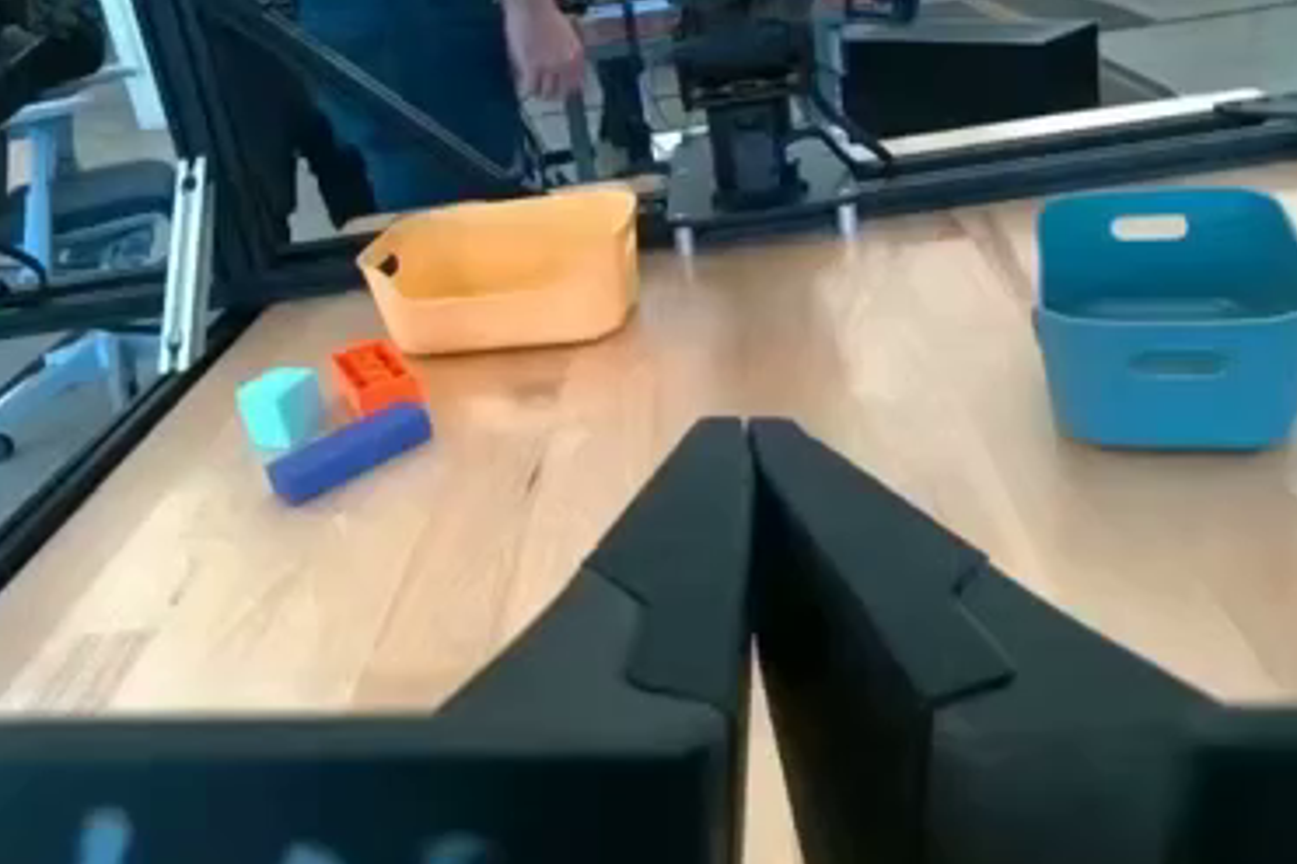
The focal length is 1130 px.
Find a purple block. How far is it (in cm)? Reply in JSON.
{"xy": [393, 428], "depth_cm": 53.5}
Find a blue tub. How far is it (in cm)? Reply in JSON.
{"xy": [1169, 393], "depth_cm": 41.8}
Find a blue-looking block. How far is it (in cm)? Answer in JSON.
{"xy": [284, 407], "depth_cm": 55.4}
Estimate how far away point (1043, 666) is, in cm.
6.1
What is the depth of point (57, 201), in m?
2.522
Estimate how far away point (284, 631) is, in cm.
41.9
